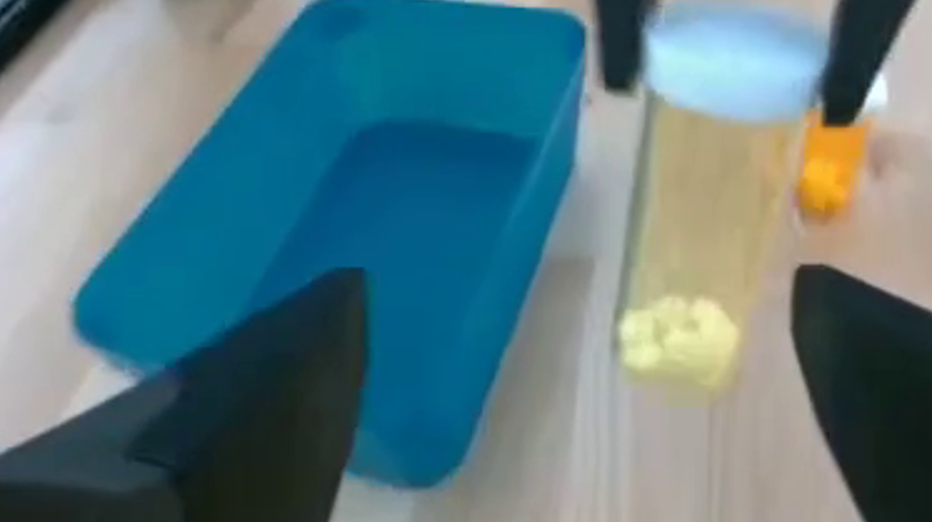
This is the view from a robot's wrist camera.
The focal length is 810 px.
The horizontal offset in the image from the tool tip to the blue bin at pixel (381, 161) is 7 centimetres to the left.
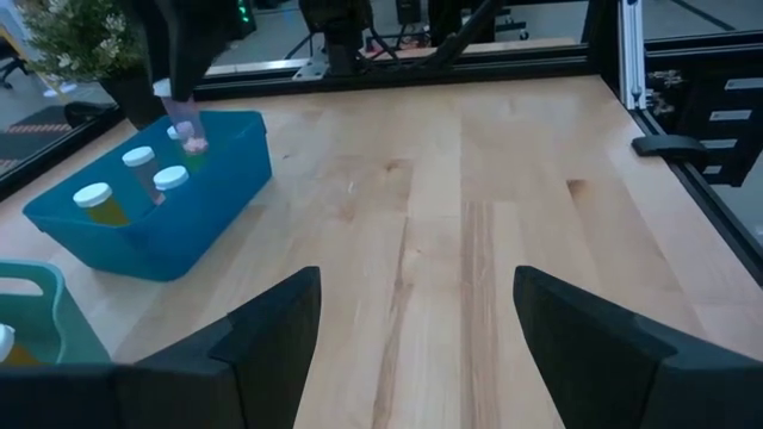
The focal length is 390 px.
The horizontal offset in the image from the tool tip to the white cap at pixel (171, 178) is 19 centimetres to the left.
